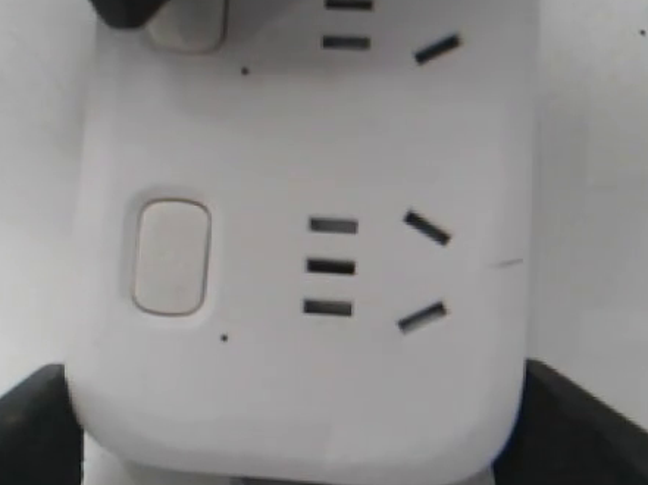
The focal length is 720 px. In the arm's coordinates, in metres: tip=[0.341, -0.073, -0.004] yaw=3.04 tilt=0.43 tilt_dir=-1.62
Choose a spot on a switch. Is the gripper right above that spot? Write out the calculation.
Switch: at (175, 225)
Where the gripper would land: (295, 443)
Gap right in the picture ≈ -0.019 m
Gap up in the picture ≈ 0.035 m
Picture right, in the arm's axes = (cos(yaw), sin(yaw)) = (cos(3.04), sin(3.04)) = (-0.995, 0.101)
Picture up, in the arm's axes = (-sin(yaw), cos(yaw)) = (-0.101, -0.995)
Move = gap right * picture right + gap up * picture up = -0.019 * (-0.995, 0.101) + 0.035 * (-0.101, -0.995) = (0.015, -0.037) m
New position = tip + move = (0.341, -0.073) + (0.015, -0.037) = (0.356, -0.110) m
Length of the move = sqrt(0.015^2 + (-0.037)^2) = 0.040 m
Lined up (within 0.02 m)? 0.040 >= 0.02, so no
